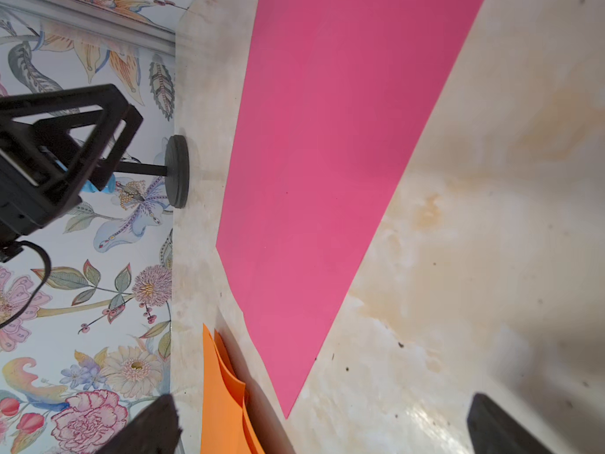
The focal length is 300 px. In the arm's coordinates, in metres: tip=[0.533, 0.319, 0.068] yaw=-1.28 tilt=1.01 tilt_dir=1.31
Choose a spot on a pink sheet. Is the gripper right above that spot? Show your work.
Pink sheet: at (352, 57)
Going straight down, the gripper lands at: (423, 375)
Gap right in the picture ~ -0.040 m
Gap up in the picture ~ 0.145 m
Picture right, in the arm's axes = (cos(yaw), sin(yaw)) = (cos(-1.28), sin(-1.28)) = (0.287, -0.958)
Picture up, in the arm's axes = (-sin(yaw), cos(yaw)) = (0.958, 0.287)
Move = gap right * picture right + gap up * picture up = -0.040 * (0.287, -0.958) + 0.145 * (0.958, 0.287) = (0.127, 0.080) m
Target = tip + move = (0.533, 0.319) + (0.127, 0.080) = (0.660, 0.399) m
Length of the move = sqrt(0.127**2 + 0.080**2) = 0.150 m
Lined up (within 0.02 m)? 0.150 >= 0.02, so no
